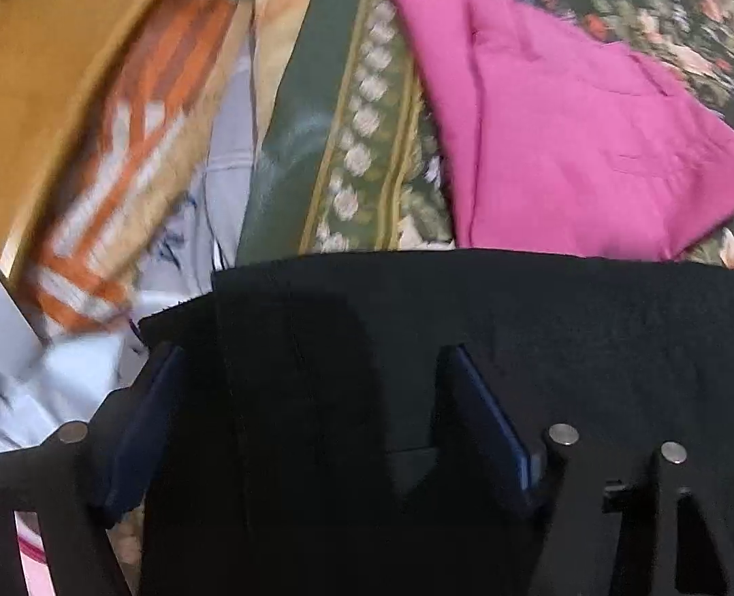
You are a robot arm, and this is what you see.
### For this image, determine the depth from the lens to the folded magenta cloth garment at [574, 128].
18.0 cm

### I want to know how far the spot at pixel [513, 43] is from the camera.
17.4 cm

